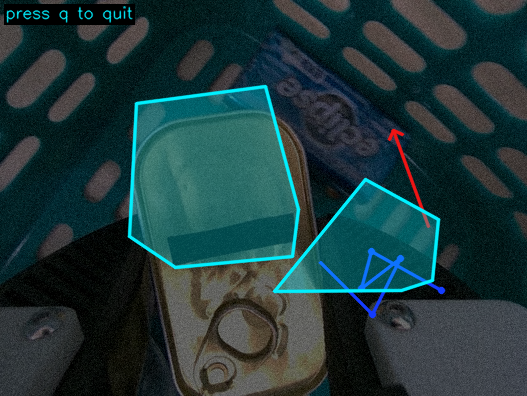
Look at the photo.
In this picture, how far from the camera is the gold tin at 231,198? Depth: 10.5 cm.
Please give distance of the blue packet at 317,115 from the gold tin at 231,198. That's roughly 5.7 cm.
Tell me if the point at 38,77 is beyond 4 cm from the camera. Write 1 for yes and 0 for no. 1
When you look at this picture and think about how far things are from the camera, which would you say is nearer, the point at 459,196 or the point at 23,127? The point at 23,127 is in front.
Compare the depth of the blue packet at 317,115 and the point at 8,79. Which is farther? The farther one is the blue packet at 317,115.
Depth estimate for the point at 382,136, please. 14.0 cm from the camera.
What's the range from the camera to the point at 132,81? Roughly 14.0 cm.
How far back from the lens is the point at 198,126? Looks like 10.3 cm.
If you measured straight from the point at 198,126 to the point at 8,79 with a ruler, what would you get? About 5.5 cm.
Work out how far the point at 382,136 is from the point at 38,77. Estimated: 12.9 cm.
